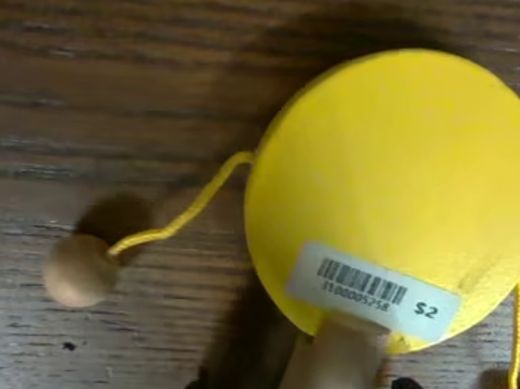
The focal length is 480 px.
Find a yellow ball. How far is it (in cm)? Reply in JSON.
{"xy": [80, 268], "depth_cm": 8.2}
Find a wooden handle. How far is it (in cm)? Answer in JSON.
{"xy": [336, 361], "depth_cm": 7.9}
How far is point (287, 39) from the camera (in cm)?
7.5
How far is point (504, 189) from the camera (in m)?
0.072
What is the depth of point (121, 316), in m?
0.090
